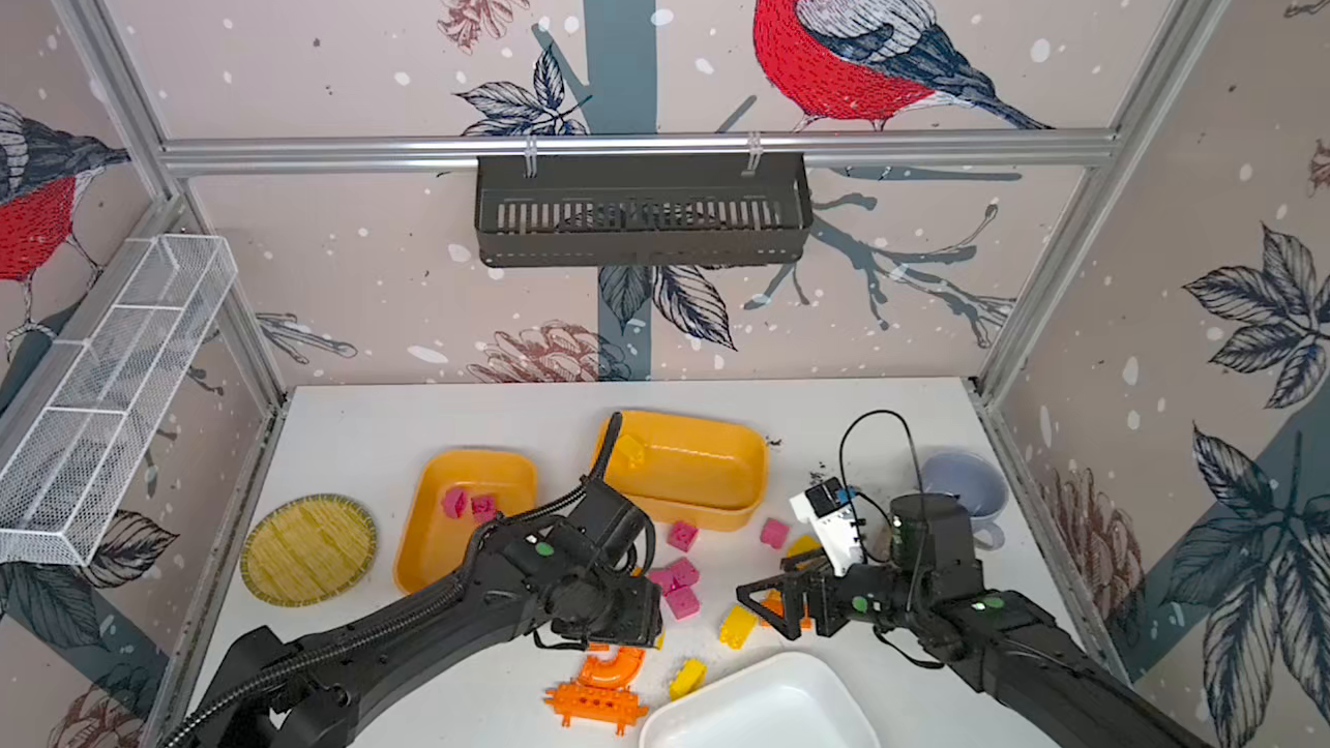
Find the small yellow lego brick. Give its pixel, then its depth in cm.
(688, 679), 90.1 cm
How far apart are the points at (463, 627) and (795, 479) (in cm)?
70.8
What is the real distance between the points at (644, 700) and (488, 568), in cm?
40.3
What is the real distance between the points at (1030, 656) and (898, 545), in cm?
15.3
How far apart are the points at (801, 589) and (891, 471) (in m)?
0.480
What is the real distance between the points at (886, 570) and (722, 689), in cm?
23.8
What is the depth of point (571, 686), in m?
0.904
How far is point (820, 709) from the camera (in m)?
0.890
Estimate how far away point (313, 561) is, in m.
1.034
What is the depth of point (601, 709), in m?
0.878
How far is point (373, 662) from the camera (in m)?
0.482
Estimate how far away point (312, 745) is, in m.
0.424
